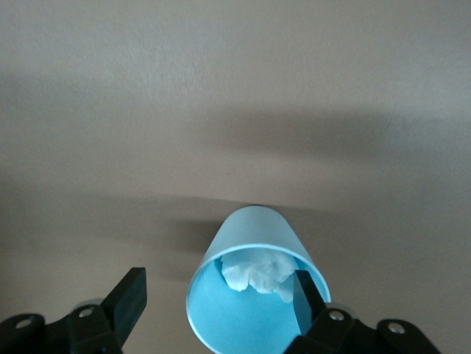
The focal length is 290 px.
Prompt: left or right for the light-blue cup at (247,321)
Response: Right.

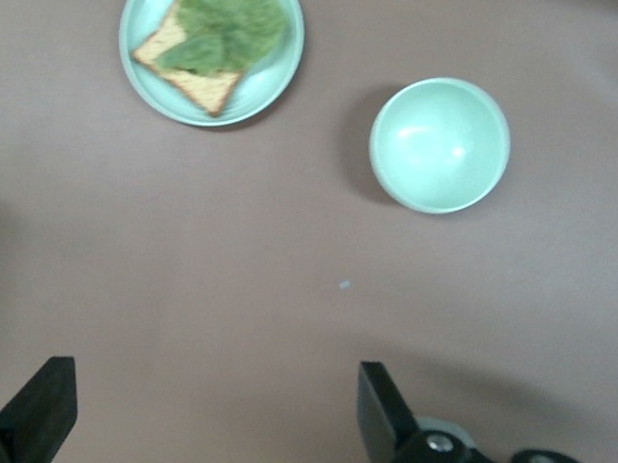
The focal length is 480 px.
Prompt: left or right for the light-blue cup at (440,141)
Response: Right.

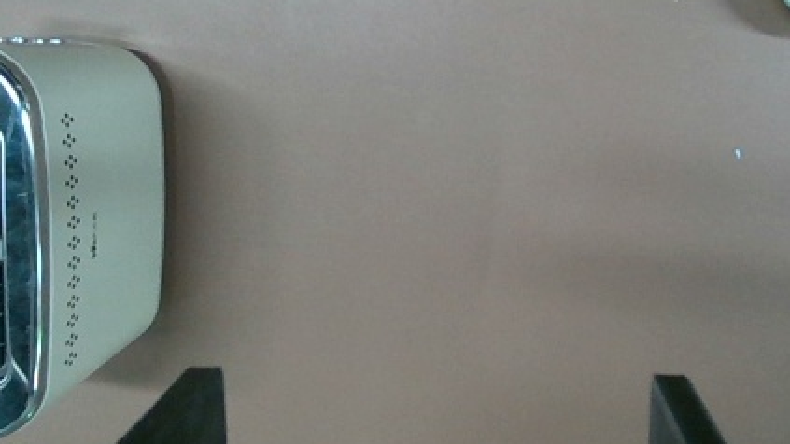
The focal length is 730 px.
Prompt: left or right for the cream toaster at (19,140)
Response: Left.

